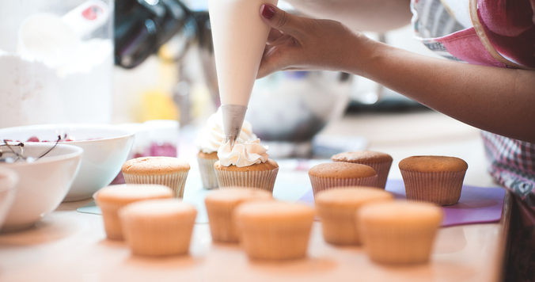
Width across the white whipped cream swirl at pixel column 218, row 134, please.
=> 2.1 in
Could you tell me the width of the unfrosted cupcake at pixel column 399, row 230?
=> 2.4 in
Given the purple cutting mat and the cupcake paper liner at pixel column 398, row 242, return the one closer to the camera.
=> the cupcake paper liner
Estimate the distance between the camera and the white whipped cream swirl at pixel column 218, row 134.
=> 33.1 in
